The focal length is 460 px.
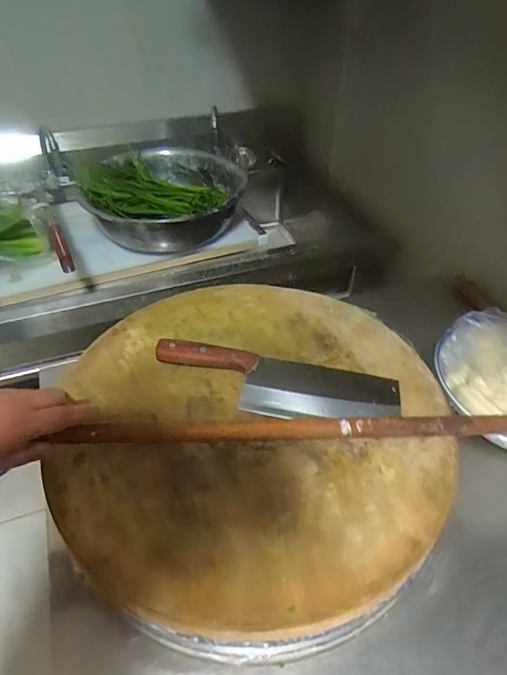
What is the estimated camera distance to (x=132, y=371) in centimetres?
58.7

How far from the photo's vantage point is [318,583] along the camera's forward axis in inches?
15.94

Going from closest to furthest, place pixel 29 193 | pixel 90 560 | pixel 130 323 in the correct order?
pixel 90 560, pixel 130 323, pixel 29 193

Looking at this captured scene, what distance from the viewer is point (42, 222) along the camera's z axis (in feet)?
3.026

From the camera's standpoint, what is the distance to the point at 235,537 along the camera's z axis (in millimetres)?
438

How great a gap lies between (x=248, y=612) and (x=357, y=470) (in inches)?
6.85

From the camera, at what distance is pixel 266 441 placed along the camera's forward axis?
0.509 m

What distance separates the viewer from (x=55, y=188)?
1123 millimetres

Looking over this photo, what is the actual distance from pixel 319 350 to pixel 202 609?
33.0cm

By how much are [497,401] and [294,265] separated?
1.693 ft

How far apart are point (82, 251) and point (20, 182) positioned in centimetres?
27.3

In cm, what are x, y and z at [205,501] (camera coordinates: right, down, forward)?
(-4.9, 16.7, 47.2)

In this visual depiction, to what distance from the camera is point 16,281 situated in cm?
91.3

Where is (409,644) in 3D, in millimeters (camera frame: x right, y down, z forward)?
(158, 311, 468)

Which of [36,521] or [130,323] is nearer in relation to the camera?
[130,323]

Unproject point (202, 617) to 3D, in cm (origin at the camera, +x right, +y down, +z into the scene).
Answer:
(-4.3, 23.6, 39.0)

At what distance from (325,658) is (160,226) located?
71.4 cm

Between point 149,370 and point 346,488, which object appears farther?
point 149,370

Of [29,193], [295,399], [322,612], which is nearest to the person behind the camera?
[322,612]

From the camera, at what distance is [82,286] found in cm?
91.6

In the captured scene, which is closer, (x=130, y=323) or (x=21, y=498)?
(x=130, y=323)

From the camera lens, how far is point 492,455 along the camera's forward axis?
62.3 cm

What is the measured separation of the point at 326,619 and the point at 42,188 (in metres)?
1.097
